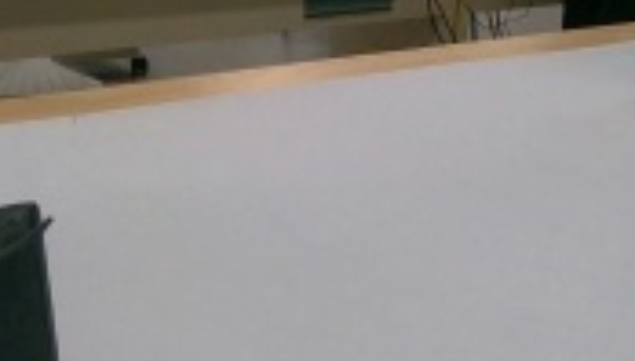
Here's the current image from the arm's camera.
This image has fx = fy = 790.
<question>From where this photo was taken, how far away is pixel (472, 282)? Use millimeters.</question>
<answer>It's 305 millimeters away.</answer>
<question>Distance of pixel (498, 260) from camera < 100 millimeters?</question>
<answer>No</answer>
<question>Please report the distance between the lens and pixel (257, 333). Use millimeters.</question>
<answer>Somewhere near 273 millimeters.</answer>
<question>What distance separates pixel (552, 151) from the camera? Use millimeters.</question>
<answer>Close to 421 millimeters.</answer>
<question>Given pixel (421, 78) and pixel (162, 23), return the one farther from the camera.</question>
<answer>Pixel (162, 23), it's more distant.</answer>
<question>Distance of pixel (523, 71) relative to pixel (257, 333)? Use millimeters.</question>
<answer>Straight line: 341 millimeters.</answer>
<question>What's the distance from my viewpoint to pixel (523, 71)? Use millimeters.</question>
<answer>Roughly 543 millimeters.</answer>
